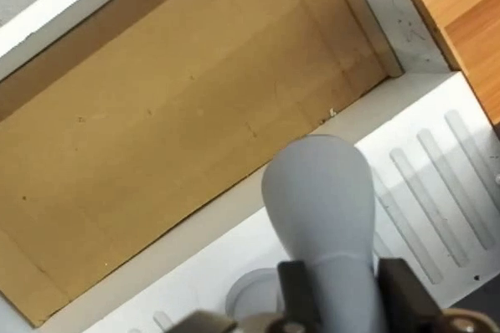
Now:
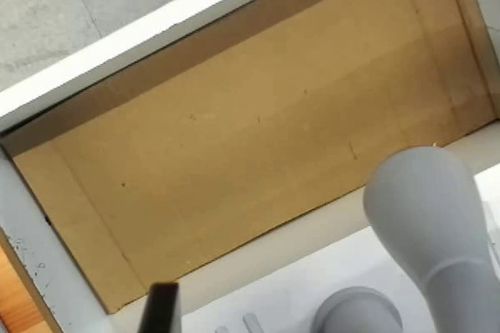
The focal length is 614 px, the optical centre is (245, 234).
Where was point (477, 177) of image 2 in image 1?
[361, 144]
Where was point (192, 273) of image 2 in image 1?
[110, 275]
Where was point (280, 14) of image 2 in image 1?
[151, 3]
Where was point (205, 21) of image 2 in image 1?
[71, 22]
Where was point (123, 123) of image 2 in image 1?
[11, 136]
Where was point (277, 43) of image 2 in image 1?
[154, 33]
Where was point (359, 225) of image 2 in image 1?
[260, 206]
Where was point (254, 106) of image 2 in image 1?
[142, 100]
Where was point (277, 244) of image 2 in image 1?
[185, 235]
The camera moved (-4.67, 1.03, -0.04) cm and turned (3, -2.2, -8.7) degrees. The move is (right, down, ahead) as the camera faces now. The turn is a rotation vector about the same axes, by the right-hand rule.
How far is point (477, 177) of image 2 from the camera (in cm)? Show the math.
Match in image 1: (361, 144)
Lens distortion: small
With the camera's turn undone = (361, 144) rotated by (-3, 2.2, 8.7) degrees = (395, 196)
Disparity in x = 395 - 477 = -82 px
Pixels from centre = 395 - 245 = 150 px
Depth = (focal length * move right - pixels from centre * move ahead) / disparity = (614 * (-4.67) - 150 * (-0.04)) / (-82) = (-2867.38 - (-6)) / (-82) = -2861.38 / (-82) = 34.9 cm
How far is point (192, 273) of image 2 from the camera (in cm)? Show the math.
Match in image 1: (110, 275)
Lens distortion: small
With the camera's turn undone = (110, 275) rotated by (-3, 2.2, 8.7) degrees = (127, 288)
Disparity in x = 127 - 192 = -65 px
Pixels from centre = 127 - 245 = -118 px
Depth = (focal length * move right - pixels from centre * move ahead) / disparity = (614 * (-4.67) - (-118) * (-0.04)) / (-65) = (-2867.38 - 4.72) / (-65) = -2872.1 / (-65) = 44.2 cm
